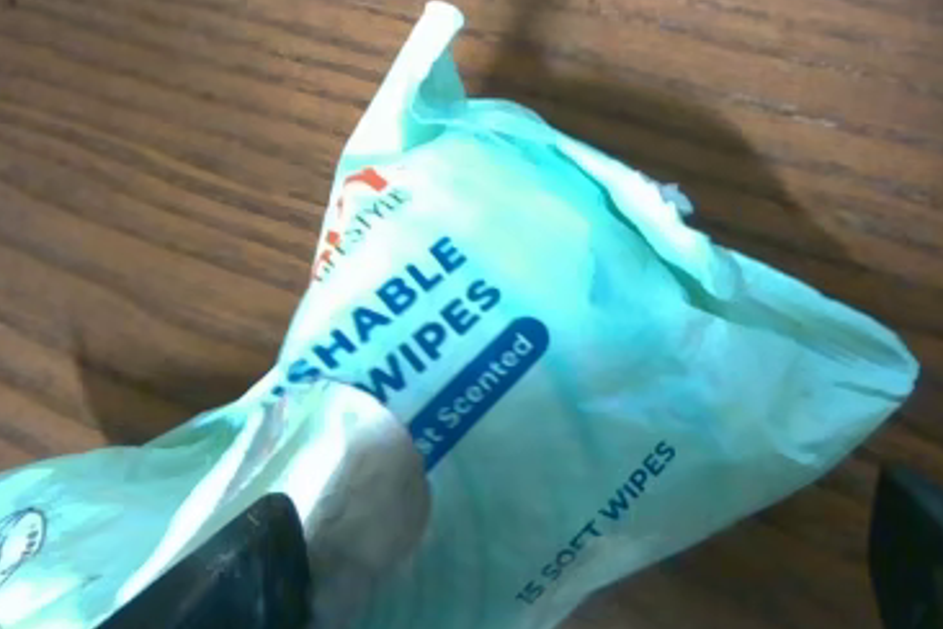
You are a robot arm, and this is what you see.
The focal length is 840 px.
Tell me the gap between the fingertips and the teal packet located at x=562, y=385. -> 0.022 m.
